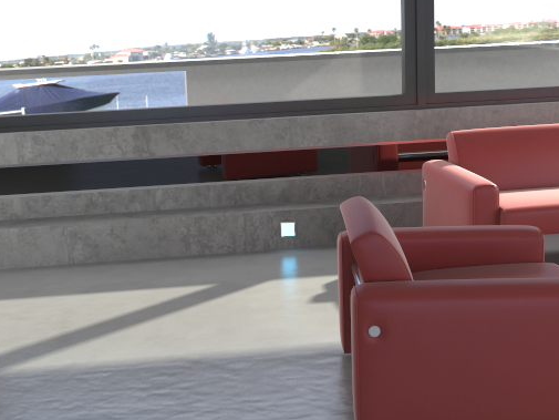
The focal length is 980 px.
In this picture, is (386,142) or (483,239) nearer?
(483,239)

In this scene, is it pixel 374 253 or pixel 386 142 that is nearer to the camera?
pixel 374 253

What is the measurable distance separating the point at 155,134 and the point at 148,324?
2069 mm

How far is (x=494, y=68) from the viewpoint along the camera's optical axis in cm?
802

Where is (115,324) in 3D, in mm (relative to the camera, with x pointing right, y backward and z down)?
(-983, -5875, 683)

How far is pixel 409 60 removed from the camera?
25.7 feet

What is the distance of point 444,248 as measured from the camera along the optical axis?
200 inches

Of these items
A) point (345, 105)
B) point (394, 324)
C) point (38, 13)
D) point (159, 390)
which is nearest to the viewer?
point (394, 324)

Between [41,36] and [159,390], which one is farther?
[41,36]

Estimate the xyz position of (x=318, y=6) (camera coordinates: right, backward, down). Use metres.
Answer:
(0.30, -7.67, -1.60)

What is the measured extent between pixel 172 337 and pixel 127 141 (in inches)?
90.6

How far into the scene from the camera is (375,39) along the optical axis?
7.80m

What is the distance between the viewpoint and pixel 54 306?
6.25 meters

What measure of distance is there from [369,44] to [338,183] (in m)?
1.13

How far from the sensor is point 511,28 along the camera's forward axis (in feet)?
26.2

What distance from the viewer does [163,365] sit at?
520 centimetres

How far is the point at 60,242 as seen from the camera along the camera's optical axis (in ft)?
23.7

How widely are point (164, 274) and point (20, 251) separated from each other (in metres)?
1.14

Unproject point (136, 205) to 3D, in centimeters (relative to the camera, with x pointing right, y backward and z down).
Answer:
(-111, -758, -3)

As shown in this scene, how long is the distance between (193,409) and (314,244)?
10.1ft

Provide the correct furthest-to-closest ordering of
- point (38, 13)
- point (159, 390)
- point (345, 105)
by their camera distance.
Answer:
1. point (345, 105)
2. point (38, 13)
3. point (159, 390)

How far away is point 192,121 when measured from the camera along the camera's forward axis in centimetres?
760

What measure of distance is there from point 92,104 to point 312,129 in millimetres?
1728
